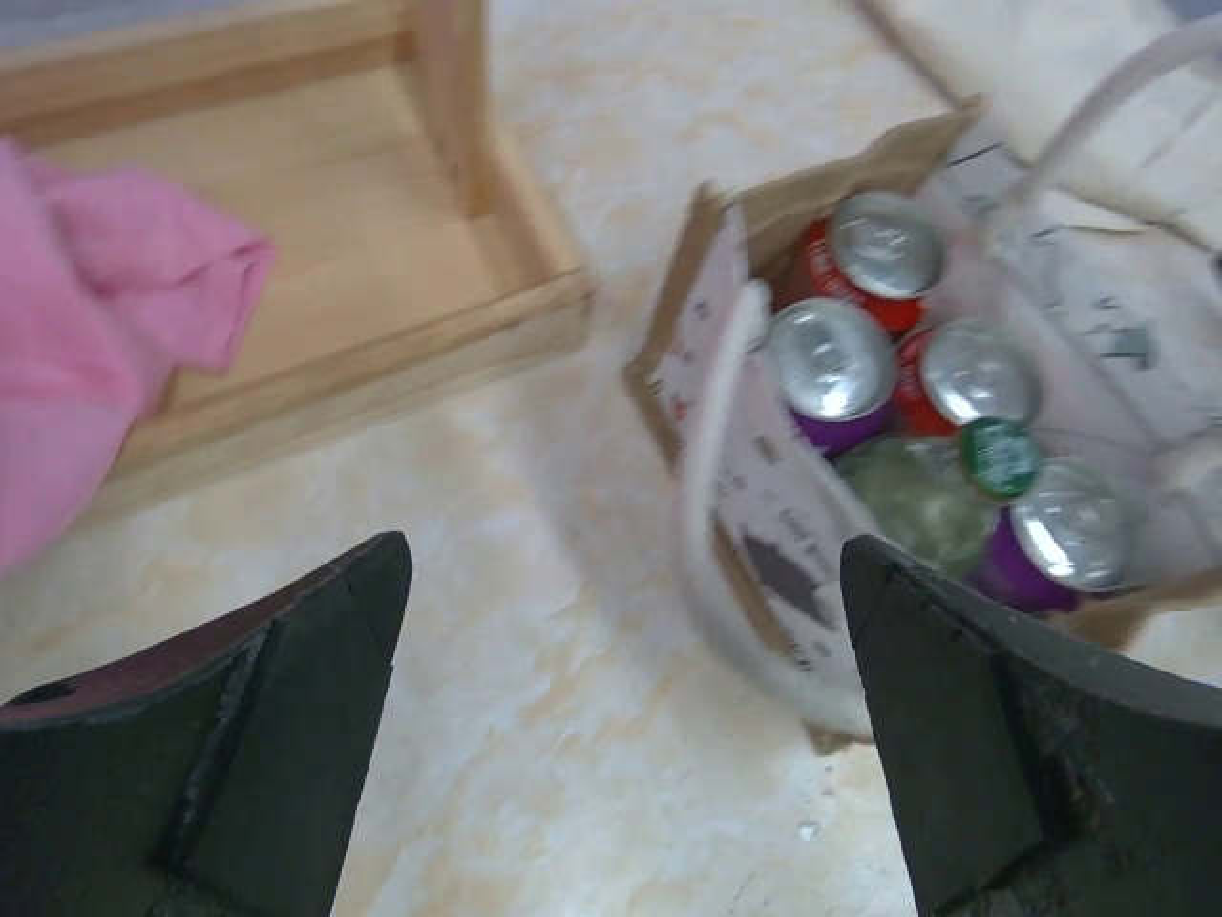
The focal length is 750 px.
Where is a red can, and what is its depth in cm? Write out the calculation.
Location: (875, 256)
Edges: (798, 243), (939, 276)
Apparent size = sqrt((939 - 798)^2 + (276 - 243)^2) = 145 px
Physical size: about 6.2 cm
Distance = focal length * physical size / apparent size = 750 * 6.2 / 145 = 32.1 cm
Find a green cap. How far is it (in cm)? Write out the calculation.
Location: (1003, 459)
Edges: (967, 425), (1027, 485)
Apparent size = sqrt((1027 - 967)^2 + (485 - 425)^2) = 85 px
Physical size: about 2.5 cm
Distance = focal length * physical size / apparent size = 750 * 2.5 / 85 = 22.1 cm
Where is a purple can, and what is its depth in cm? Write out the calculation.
Location: (833, 358)
Edges: (809, 301), (866, 441)
Apparent size = sqrt((866 - 809)^2 + (441 - 301)^2) = 151 px
Physical size: about 6.1 cm
Distance = focal length * physical size / apparent size = 750 * 6.1 / 151 = 30.3 cm
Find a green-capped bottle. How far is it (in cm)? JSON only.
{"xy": [936, 495], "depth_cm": 26.2}
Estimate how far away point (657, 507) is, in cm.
38.6
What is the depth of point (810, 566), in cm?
28.8
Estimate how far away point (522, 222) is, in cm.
38.7
